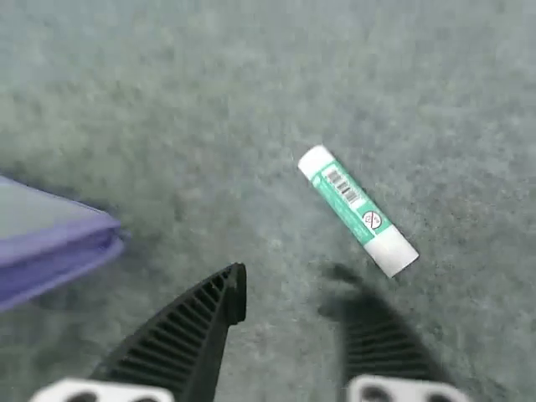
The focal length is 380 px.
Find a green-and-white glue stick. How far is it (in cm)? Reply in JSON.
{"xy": [358, 211], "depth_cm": 20.5}
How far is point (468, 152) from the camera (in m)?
0.238
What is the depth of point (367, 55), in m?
0.268
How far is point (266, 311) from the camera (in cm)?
19.7
